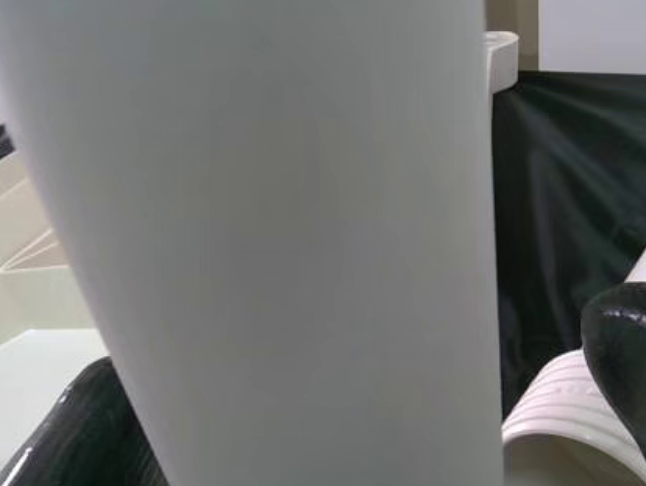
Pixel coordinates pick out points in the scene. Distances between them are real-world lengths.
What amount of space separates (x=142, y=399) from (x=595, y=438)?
11.3 cm

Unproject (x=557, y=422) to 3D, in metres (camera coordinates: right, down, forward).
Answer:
(0.056, 0.043, 0.145)

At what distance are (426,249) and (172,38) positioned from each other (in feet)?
0.09

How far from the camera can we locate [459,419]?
0.07 meters

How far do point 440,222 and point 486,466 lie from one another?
1.30 inches

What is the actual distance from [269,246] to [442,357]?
21 mm

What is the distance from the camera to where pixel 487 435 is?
72 mm

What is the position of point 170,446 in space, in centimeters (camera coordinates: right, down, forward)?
(-1.5, 2.0, 6.3)

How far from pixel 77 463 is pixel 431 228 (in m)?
0.04

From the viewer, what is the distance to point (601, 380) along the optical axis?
0.09m

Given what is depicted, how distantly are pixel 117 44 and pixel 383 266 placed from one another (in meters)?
0.03

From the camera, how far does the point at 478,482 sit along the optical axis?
0.07 m

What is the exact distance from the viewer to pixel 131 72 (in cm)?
5.1

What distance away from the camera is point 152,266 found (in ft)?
0.18

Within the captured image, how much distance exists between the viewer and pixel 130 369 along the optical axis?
60mm

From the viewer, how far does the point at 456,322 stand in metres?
0.06

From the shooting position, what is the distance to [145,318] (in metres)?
0.06

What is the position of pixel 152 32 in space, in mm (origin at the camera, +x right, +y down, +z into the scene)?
(-13, -16, 50)
